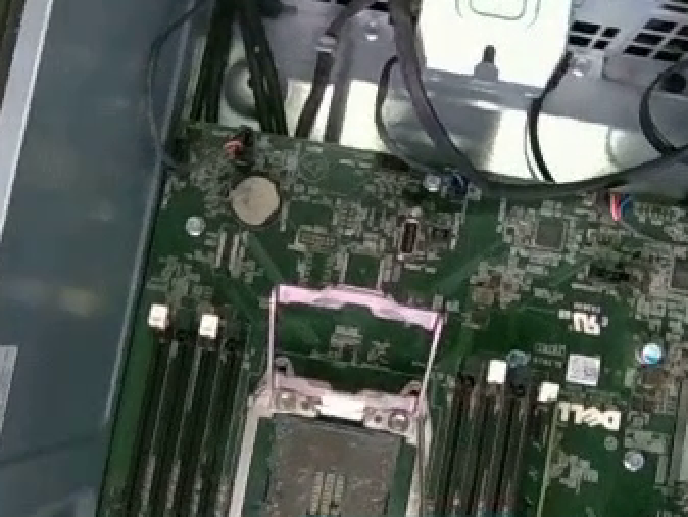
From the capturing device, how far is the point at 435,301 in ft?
1.10

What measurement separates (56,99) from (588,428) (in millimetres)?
235

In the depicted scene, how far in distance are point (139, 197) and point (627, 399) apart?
21.3 cm

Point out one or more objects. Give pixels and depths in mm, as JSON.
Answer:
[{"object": "cpu cover", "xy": [348, 299], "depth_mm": 284}]

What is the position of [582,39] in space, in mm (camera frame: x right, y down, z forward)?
(102, -93, 346)

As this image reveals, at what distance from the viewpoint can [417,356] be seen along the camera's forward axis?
332mm

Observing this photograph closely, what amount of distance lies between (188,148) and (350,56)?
0.08 meters

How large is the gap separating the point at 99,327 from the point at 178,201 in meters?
0.07

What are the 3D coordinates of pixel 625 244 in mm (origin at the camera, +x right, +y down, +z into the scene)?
(117, -6, 336)

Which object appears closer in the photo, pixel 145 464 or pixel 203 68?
pixel 145 464

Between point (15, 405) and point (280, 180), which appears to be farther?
point (280, 180)

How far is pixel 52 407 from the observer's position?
0.27 meters

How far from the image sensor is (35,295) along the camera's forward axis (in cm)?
24.0

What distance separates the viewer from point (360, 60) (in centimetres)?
36.3

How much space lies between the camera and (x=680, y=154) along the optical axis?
321 mm

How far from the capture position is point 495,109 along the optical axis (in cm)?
35.9

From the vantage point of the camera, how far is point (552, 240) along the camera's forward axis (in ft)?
1.10

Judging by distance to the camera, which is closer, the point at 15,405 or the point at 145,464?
the point at 15,405
